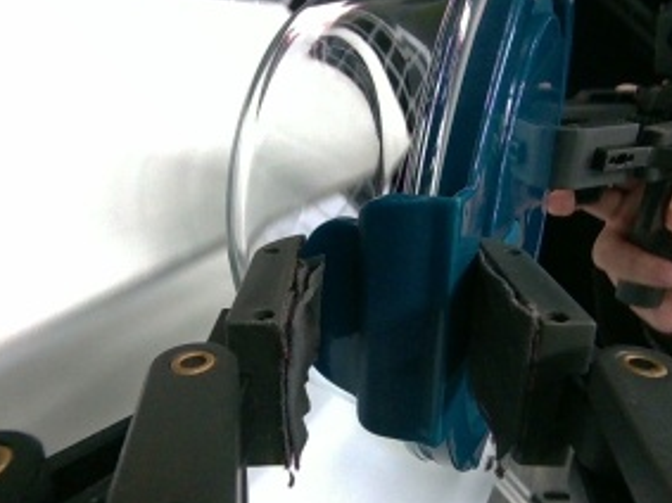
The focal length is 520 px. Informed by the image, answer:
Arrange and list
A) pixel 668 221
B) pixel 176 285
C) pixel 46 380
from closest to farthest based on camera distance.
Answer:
pixel 668 221
pixel 46 380
pixel 176 285

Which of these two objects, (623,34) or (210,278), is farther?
(623,34)

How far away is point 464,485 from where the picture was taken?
454 mm

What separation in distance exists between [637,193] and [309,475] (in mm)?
285

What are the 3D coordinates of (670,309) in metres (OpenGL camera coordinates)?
(0.186, -0.032, -0.283)

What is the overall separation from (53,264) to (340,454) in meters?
0.254

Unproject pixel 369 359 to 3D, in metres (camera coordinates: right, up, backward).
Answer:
(0.007, -0.021, -0.101)

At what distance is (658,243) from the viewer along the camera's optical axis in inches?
10.21

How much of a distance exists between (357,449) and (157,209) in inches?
10.22

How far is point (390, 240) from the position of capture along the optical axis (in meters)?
0.094

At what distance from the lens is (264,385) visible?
0.076 metres

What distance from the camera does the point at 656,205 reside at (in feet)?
0.763

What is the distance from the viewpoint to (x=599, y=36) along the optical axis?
1022mm

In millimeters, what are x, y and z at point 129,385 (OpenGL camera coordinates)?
(-133, -87, -331)

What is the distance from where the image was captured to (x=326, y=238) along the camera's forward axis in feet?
0.341

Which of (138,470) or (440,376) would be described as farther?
(440,376)

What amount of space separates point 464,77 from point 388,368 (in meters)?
0.059

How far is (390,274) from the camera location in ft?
0.313

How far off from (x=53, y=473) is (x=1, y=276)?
0.322 meters

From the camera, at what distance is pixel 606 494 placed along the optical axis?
0.064 m

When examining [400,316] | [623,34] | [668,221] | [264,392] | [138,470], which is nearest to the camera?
[138,470]

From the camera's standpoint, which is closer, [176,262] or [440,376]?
[440,376]

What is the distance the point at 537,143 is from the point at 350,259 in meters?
0.112
